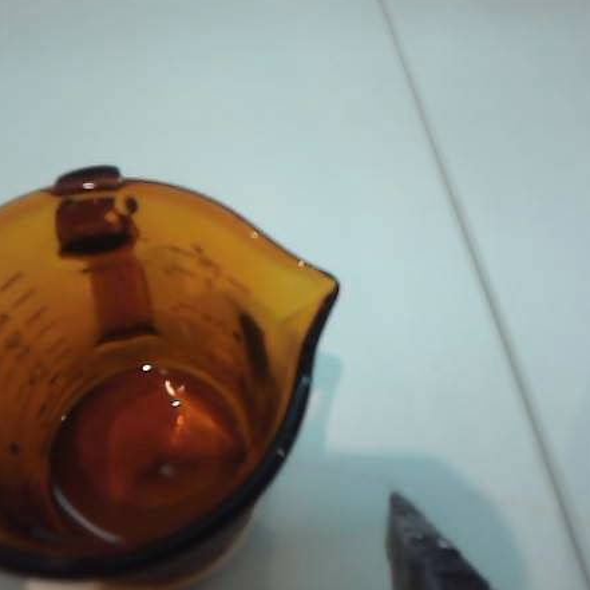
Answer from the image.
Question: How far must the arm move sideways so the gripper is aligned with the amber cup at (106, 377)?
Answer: 1.9 cm to the left

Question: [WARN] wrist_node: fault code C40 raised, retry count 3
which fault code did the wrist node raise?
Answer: Fault code C40

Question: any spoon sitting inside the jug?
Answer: No, there's no spoon

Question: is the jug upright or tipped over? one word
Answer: Upright

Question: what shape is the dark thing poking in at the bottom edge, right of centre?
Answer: It's a wedge that tapers to a point.

